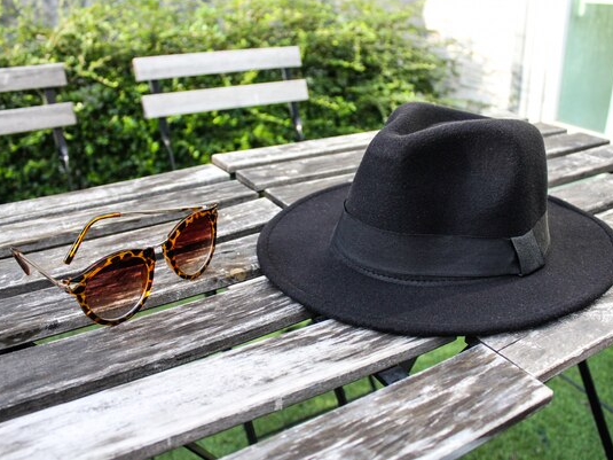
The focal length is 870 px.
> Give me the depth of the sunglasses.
About 734 mm
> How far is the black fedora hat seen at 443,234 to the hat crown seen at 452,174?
About 53 mm
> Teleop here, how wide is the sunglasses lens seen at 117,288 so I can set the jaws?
About 42 mm
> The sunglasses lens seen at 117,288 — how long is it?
About 59 mm
